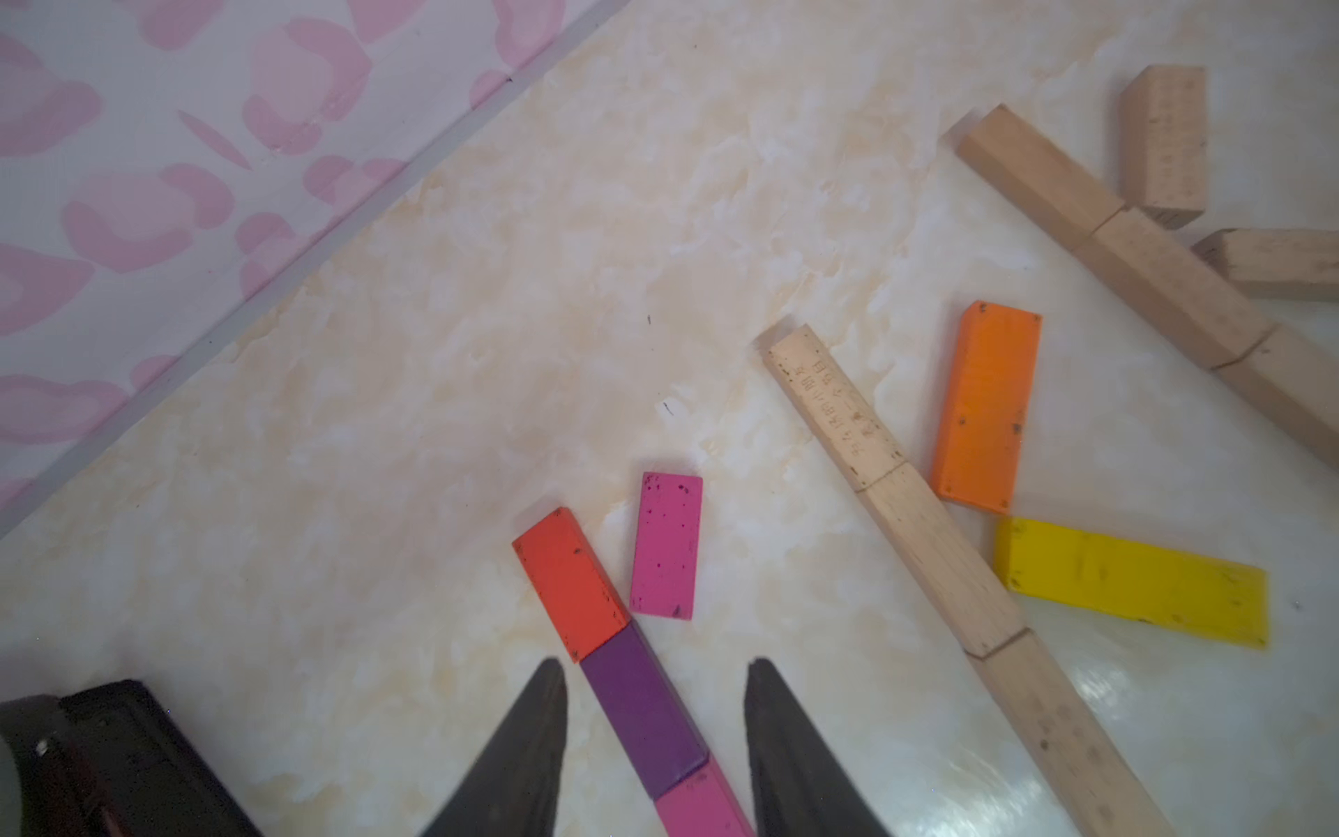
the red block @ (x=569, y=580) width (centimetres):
3
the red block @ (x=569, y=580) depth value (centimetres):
22
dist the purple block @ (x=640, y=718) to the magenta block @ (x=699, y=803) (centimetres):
4
